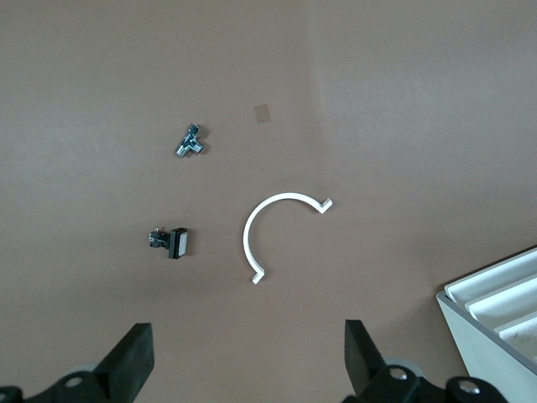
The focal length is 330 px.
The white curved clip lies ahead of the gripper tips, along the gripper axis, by 40.4 cm.
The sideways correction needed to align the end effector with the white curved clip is 9.7 cm to the right.
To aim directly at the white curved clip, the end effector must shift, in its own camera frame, up.
